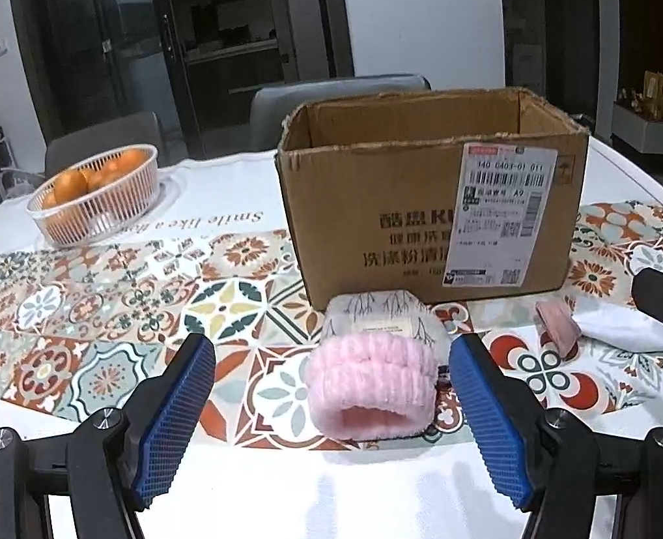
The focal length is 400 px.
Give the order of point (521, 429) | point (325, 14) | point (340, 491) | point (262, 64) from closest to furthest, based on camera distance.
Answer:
point (521, 429)
point (340, 491)
point (325, 14)
point (262, 64)

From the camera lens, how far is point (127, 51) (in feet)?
4.719

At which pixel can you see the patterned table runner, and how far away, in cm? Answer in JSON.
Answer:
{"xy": [103, 314], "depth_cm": 39.2}

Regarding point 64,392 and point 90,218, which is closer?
point 64,392

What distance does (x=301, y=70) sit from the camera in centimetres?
154.8

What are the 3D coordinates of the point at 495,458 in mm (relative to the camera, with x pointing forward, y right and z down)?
(76, 36, 42)

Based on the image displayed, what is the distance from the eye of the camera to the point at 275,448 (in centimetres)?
25.4

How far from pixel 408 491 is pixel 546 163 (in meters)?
0.240

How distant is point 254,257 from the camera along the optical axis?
445 mm

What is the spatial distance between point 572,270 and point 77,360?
0.502 meters

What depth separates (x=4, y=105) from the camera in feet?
4.799

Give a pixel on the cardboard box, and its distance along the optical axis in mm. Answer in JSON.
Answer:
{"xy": [435, 197], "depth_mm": 276}

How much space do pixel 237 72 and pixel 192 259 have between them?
321.3 cm

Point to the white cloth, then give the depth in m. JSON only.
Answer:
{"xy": [624, 327], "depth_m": 0.261}

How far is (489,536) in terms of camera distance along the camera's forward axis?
181 millimetres

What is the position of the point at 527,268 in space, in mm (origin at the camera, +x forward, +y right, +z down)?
(313, 166, 2)

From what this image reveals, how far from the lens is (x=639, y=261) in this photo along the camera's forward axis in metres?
0.337

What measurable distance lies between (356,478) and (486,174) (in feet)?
0.726

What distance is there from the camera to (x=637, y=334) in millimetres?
251

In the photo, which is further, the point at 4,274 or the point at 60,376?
the point at 4,274

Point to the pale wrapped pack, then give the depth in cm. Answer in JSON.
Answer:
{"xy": [383, 314], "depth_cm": 31.2}
